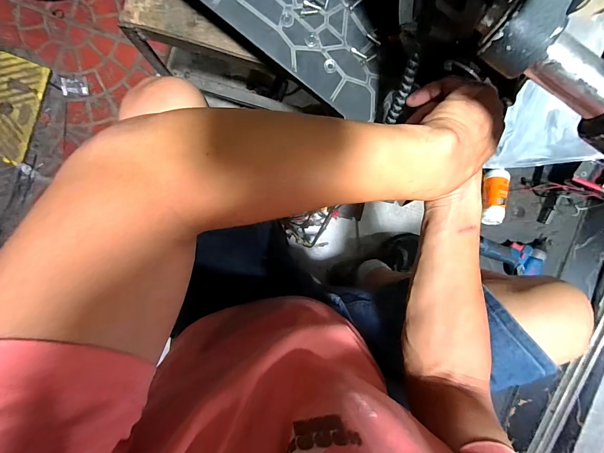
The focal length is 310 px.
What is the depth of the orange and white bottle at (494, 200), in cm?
83.3
